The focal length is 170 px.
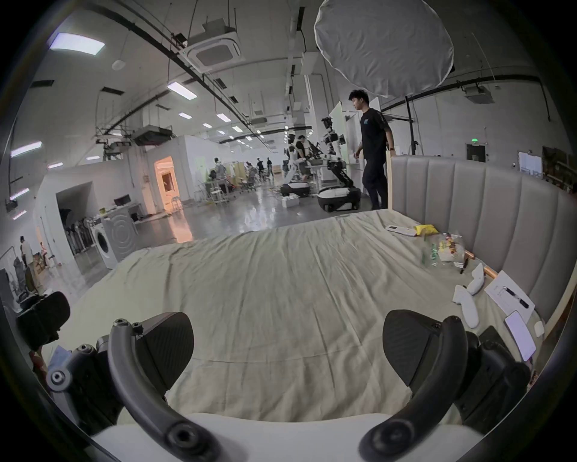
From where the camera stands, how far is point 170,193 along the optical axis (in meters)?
6.180

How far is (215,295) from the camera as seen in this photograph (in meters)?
0.494

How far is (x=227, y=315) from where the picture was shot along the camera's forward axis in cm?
41.1

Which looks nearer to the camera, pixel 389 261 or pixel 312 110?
pixel 389 261

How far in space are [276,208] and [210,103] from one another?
5901mm

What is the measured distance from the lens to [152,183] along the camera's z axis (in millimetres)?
5663

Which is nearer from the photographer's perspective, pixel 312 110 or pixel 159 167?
pixel 312 110

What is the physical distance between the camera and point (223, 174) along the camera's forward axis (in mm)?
5734

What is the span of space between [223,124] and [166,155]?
2830 mm

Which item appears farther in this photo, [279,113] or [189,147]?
[279,113]

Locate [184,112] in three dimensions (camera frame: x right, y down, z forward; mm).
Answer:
(-4397, -5020, 5198)

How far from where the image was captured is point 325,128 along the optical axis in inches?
195.25

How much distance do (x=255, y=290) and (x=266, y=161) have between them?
6.900 meters

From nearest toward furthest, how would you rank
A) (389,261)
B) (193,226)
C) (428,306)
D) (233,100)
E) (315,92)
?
(428,306), (389,261), (193,226), (315,92), (233,100)

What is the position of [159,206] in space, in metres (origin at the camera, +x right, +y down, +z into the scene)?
(-5.599, -1.057, 5.976)

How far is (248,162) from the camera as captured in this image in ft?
21.213

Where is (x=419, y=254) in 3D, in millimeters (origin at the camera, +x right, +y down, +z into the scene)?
(483, 84, 506)

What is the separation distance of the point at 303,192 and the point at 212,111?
592.2 cm

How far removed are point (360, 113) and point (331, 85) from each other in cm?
339.1

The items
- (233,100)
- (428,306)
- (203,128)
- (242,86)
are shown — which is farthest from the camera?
(203,128)

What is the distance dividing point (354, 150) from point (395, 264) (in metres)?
3.593

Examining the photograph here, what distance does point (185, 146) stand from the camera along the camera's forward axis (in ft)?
18.068

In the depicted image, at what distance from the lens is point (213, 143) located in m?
6.593
